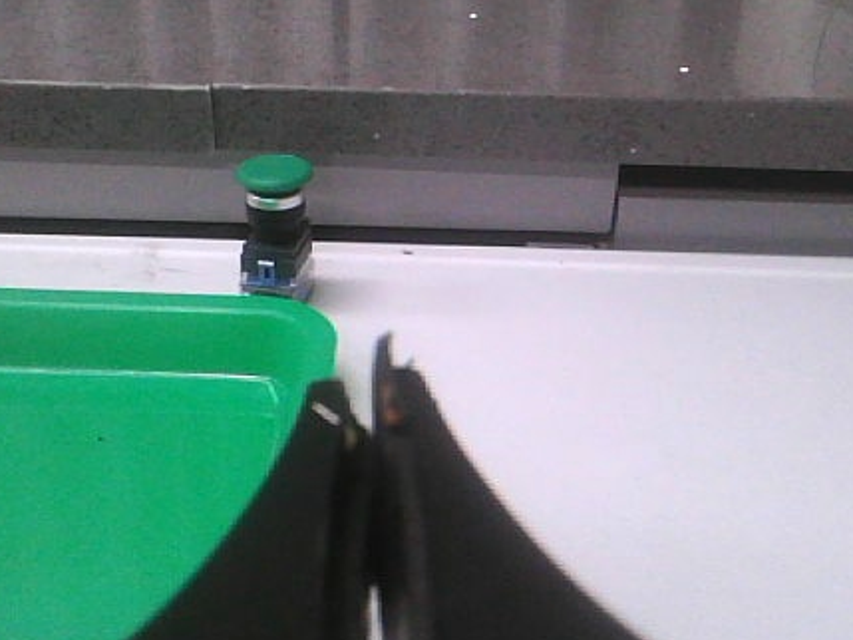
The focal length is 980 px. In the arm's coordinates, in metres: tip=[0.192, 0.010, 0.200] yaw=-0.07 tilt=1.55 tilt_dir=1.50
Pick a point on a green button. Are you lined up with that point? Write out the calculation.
Green button: at (275, 225)
Where the gripper would land if lowered straight down: below the image
Error right in the image ≈ -0.047 m
Error up in the image ≈ 0.339 m
Image right, in the arm's axes = (cos(yaw), sin(yaw)) = (cos(-0.07), sin(-0.07)) = (0.998, -0.070)
Image up, in the arm's axes = (-sin(yaw), cos(yaw)) = (0.070, 0.998)
Move = error right * image right + error up * image up = -0.047 * (0.998, -0.070) + 0.339 * (0.070, 0.998) = (-0.023, 0.342) m
Target = tip + move = (0.192, 0.010) + (-0.023, 0.342) = (0.169, 0.352) m
Length of the move = sqrt((-0.023)^2 + 0.342^2) = 0.343 m
Lined up (within 0.02 m)? 0.343 >= 0.02, so no
